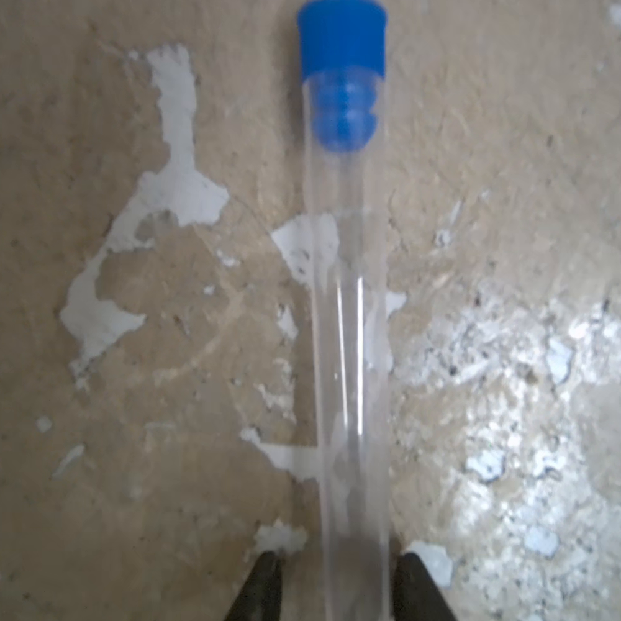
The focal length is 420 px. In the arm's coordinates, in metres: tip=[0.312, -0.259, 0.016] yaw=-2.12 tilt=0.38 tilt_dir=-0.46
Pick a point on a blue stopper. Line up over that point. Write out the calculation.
Blue stopper: pixel (343, 33)
Where the gripper would land: (339, 579)
Offset right in the image ≈ 0.003 m
Offset up in the image ≈ 0.101 m
Image right, in the arm's axes = (cos(yaw), sin(yaw)) = (cos(-2.12), sin(-2.12)) = (-0.522, -0.853)
Image up, in the arm's axes = (-sin(yaw), cos(yaw)) = (0.853, -0.522)
Move = offset right · image right + offset up · image up = 0.003 · (-0.522, -0.853) + 0.101 · (0.853, -0.522) = (0.085, -0.055) m
Target = tip + move = (0.312, -0.259) + (0.085, -0.055) = (0.397, -0.314) m
Length of the move = √(0.085² + (-0.055)²) = 0.101 m
Lined up already (within 0.02 m)? 0.101 ≥ 0.02, so no
